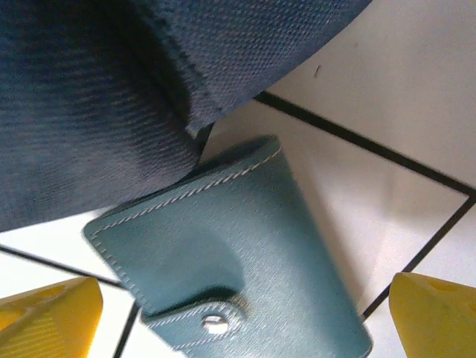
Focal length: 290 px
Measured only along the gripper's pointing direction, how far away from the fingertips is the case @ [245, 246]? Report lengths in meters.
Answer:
0.008 m.
